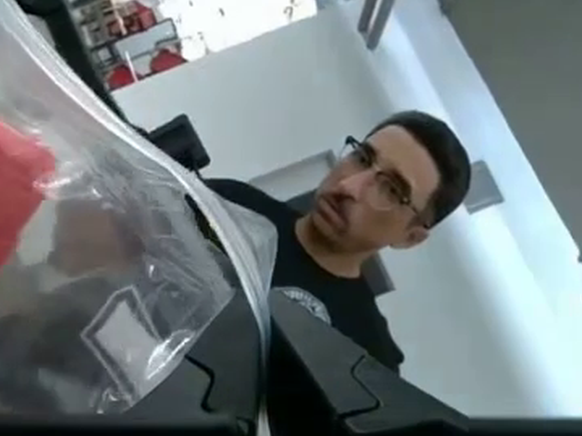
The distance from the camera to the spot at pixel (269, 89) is 2.83 m.
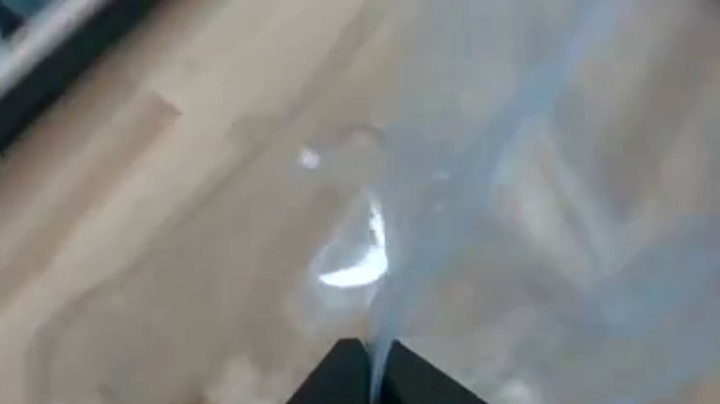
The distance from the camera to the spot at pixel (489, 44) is 0.43 m.
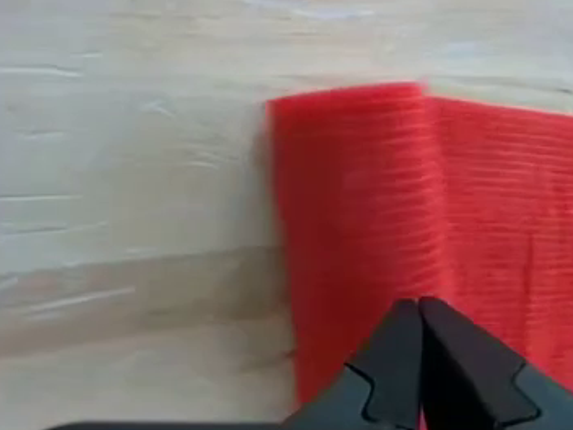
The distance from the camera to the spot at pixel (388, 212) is 0.13 m.
